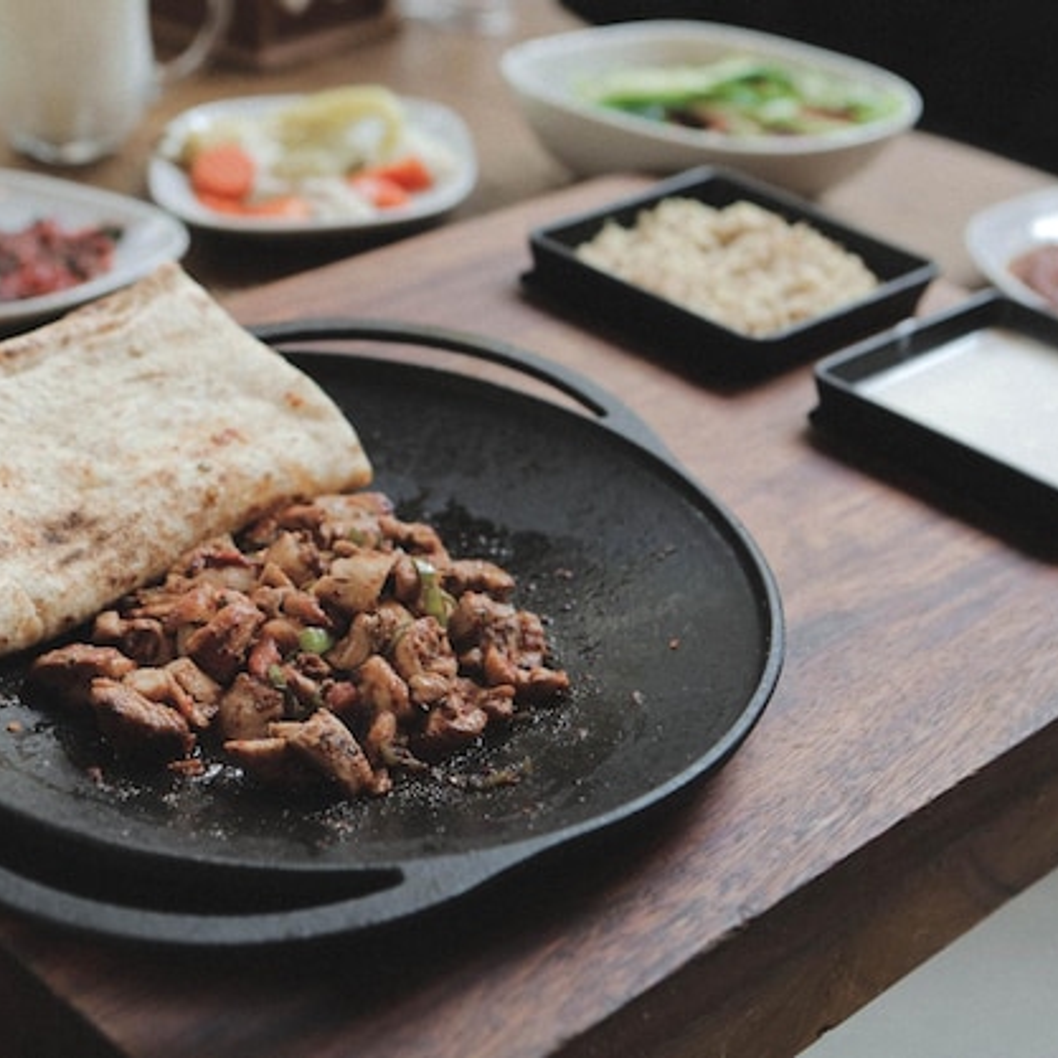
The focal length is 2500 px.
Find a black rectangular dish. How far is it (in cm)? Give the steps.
Pixel: (701, 328)
Edge pixels: (534, 267), (919, 298)
Apparent size = sqrt((919 - 534)**2 + (298 - 267)**2) = 386 px
Real size ~ 13.2 cm
Depth = focal length * real size / apparent size = 2500 * 13.2 / 386 = 85.5 cm
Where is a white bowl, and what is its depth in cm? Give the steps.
Pixel: (673, 143)
Edge pixels: (506, 77), (907, 128)
Apparent size = sqrt((907 - 506)**2 + (128 - 77)**2) = 404 px
Real size ~ 16.0 cm
Depth = focal length * real size / apparent size = 2500 * 16.0 / 404 = 99.0 cm
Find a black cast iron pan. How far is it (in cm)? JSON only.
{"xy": [404, 846], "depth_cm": 60.9}
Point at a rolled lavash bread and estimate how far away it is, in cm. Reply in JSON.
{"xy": [59, 463], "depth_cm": 69.4}
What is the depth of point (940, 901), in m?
0.680
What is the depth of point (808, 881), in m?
0.621
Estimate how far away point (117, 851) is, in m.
0.585
